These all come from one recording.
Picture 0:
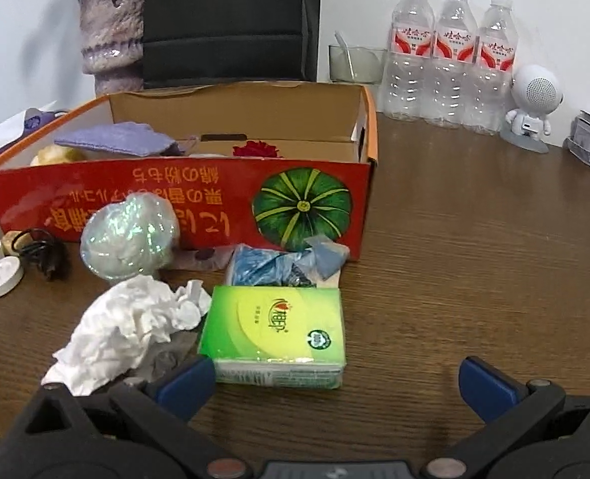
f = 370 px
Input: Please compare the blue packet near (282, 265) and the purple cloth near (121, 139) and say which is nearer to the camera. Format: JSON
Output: {"estimate": "blue packet"}
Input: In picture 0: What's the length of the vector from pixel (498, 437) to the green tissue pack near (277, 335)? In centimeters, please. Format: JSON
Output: {"estimate_cm": 12.1}
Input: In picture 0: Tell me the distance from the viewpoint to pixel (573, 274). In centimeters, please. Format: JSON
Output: {"estimate_cm": 23.0}
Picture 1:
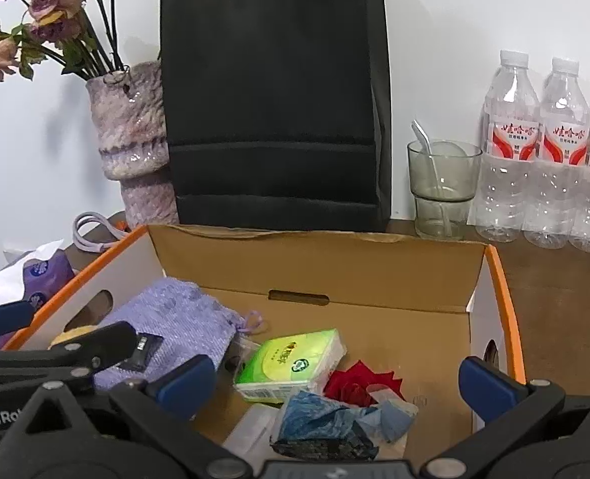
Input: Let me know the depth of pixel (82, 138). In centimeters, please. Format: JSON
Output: {"estimate_cm": 64.8}
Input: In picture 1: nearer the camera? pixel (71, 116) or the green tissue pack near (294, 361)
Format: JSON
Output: {"estimate": "green tissue pack near (294, 361)"}
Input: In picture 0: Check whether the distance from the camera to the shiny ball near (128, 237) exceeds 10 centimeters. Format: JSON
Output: {"estimate": true}
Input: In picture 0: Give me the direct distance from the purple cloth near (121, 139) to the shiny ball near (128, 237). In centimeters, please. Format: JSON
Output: {"estimate_cm": 15.2}
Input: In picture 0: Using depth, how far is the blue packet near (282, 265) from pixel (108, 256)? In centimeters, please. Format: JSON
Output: {"estimate_cm": 9.9}
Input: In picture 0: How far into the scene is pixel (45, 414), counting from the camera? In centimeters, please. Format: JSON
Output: {"estimate_cm": 6.7}
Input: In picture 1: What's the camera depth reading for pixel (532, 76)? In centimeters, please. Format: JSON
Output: {"estimate_cm": 34.2}
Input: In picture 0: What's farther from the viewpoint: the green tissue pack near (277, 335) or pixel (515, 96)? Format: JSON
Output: {"estimate": "pixel (515, 96)"}
